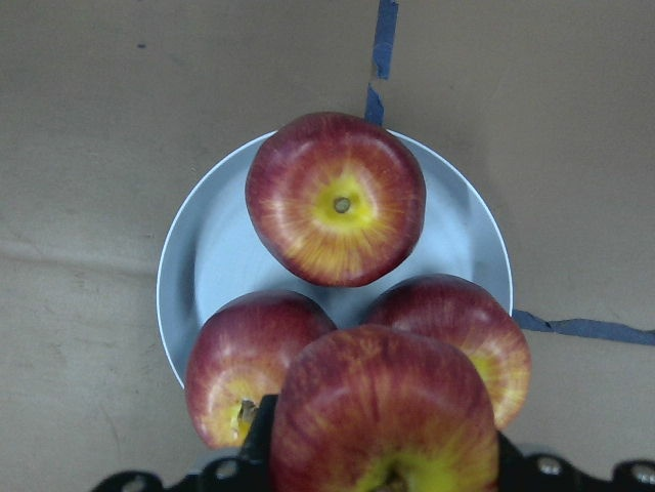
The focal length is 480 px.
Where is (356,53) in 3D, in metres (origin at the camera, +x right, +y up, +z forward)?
(0.015, 0.102, 0.249)

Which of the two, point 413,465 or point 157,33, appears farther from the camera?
point 157,33

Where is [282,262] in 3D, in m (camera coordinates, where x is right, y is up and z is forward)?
(-0.019, -0.006, 0.201)

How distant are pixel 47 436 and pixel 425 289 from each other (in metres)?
0.239

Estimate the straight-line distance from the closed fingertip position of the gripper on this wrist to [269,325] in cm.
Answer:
6.5

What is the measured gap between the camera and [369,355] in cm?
12.2

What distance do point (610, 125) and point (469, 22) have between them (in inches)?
3.65

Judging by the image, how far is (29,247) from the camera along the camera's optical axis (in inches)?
10.47

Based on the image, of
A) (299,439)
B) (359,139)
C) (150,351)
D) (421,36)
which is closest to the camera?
(299,439)

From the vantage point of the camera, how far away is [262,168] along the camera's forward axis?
7.55 inches

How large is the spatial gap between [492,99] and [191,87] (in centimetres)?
16.0

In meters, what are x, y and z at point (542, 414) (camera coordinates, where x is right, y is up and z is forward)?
(0.123, -0.096, 0.272)

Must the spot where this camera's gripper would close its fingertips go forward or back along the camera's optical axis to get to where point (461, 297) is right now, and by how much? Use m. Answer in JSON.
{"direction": "forward", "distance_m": 0.040}

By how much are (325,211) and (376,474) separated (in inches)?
3.99

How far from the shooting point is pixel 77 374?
0.274m

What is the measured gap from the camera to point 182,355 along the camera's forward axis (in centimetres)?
25.5

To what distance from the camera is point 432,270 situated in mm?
257

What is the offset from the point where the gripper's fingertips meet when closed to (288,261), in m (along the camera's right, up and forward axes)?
(-0.029, 0.052, 0.037)

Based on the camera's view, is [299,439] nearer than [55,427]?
Yes

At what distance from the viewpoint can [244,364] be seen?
0.198 metres

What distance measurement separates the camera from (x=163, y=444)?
0.912 feet

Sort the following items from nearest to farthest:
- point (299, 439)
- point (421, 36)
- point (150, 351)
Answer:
1. point (299, 439)
2. point (421, 36)
3. point (150, 351)

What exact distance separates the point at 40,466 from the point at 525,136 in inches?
13.26

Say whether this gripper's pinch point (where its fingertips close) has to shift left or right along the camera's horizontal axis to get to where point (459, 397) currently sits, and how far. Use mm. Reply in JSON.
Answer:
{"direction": "right", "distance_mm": 20}

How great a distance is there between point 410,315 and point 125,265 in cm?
16.4

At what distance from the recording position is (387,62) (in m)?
0.249

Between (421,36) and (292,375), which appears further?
(421,36)
